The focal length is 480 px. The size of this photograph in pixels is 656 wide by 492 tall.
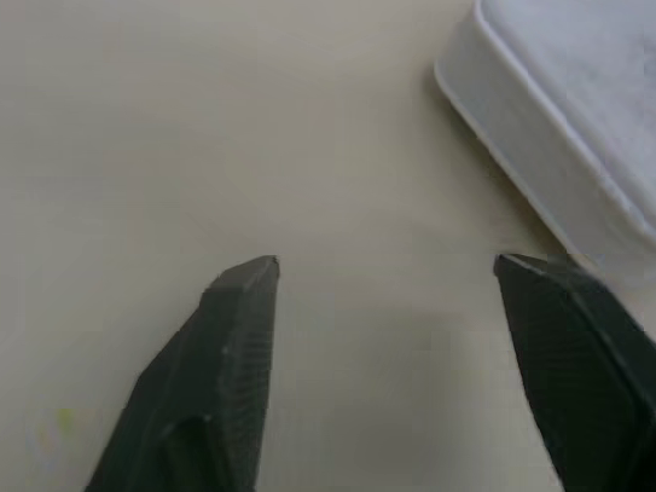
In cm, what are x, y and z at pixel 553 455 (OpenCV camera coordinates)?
(3.6, 3.4, 7.6)

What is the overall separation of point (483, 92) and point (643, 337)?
3.01 inches

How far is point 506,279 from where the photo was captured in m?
0.092

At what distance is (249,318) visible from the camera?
2.88 inches

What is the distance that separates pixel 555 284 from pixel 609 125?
1.93 inches

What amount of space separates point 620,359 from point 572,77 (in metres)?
0.070

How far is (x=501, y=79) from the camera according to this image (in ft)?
0.372

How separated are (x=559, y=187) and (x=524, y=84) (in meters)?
0.026

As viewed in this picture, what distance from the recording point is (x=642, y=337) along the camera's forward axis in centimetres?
6.4

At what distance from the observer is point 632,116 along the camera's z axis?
102 millimetres

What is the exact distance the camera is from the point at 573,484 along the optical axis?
0.070 m

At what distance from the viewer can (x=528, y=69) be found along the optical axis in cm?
10.7

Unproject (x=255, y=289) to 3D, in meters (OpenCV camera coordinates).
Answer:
(-0.012, 0.007, 0.078)

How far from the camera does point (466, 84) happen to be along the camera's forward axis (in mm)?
124

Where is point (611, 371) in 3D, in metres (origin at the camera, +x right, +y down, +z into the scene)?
(0.036, 0.016, 0.060)

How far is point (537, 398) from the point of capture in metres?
0.081

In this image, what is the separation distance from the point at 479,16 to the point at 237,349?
9.8 centimetres
